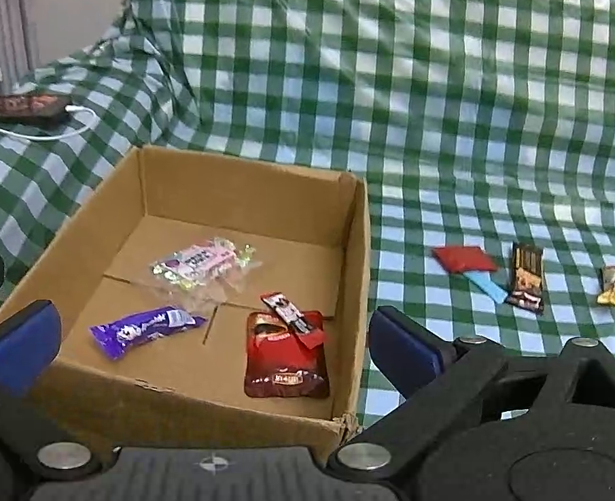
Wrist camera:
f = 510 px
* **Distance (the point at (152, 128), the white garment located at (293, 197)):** No white garment visible
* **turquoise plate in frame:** Nope
* **can see the red pouch:** Yep
* **pixel of the open cardboard box:** (357, 278)
